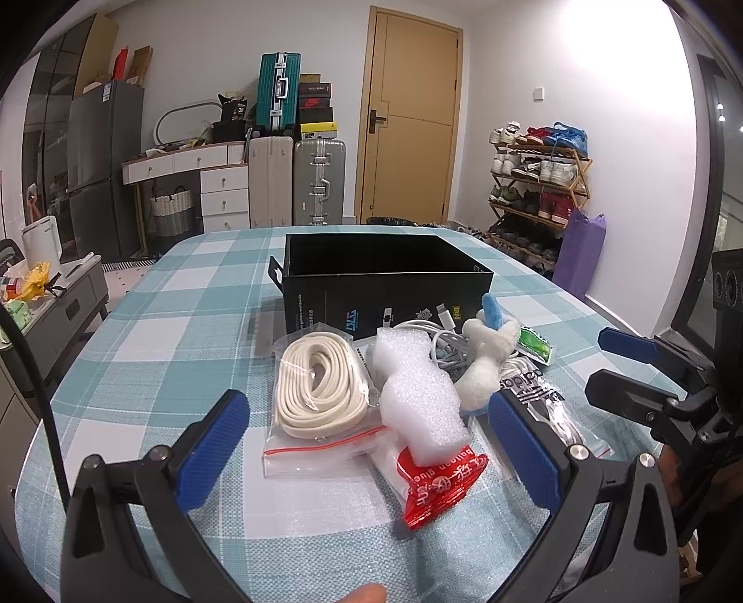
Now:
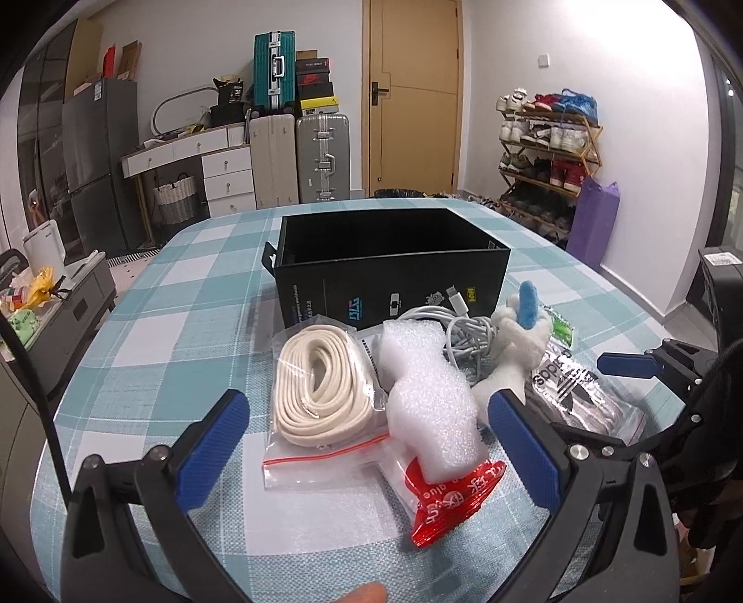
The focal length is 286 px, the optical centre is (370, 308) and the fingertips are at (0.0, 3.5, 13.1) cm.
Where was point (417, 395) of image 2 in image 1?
[407, 388]
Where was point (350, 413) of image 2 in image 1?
[347, 409]
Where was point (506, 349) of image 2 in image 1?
[478, 350]
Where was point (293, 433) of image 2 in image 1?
[293, 425]
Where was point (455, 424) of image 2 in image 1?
[441, 412]
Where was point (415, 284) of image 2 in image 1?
[406, 300]
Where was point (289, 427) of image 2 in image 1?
[289, 420]
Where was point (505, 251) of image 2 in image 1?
[488, 273]
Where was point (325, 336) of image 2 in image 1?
[325, 341]
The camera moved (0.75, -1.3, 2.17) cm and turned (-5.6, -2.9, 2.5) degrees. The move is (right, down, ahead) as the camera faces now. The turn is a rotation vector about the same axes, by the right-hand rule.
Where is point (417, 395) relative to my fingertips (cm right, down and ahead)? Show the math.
Same point in image 1: (407, 388)
Lens distortion: small
Without the rotation = (407, 388) rotated by (5.6, 2.9, -2.5) degrees = (424, 357)
Parallax in y = 357 - 395 = -38 px
Pixels from centre = 357 - 308 = 49 px
Depth = (focal length * move down - pixels from centre * move ahead) / parallax = (286 * (-1.3) - 49 * 2.17) / (-38) = (-371.8 - 106.33) / (-38) = -478.13 / (-38) = 12.6 cm
Right of the camera ≈ 2.2 cm
Down from the camera ≈ 4.0 cm
Offset = (right, down, depth) - fingertips = (2.2, 4.0, 12.6) - (0.0, 3.5, 13.1) = (2.2, 0.5, -0.5) cm
If I closed now, would that point be between the fingertips? maybe
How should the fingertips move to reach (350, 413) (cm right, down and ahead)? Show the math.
Same point in image 1: (347, 409)
Lens distortion: small
Without the rotation = (347, 409) rotated by (5.6, 2.9, -2.5) degrees = (366, 379)
Parallax in y = 379 - 413 = -34 px
Pixels from centre = 379 - 308 = 71 px
Depth = (focal length * move down - pixels from centre * move ahead) / parallax = (286 * (-1.3) - 71 * 2.17) / (-34) = (-371.8 - 154.07) / (-34) = -525.87 / (-34) = 15.5 cm
Right of the camera ≈ -1.1 cm
Down from the camera ≈ 6.0 cm
Offset = (right, down, depth) - fingertips = (-1.1, 6.0, 15.5) - (0.0, 3.5, 13.1) = (-1.1, 2.5, 2.4) cm
If I closed now, would that point be between the fingertips? no
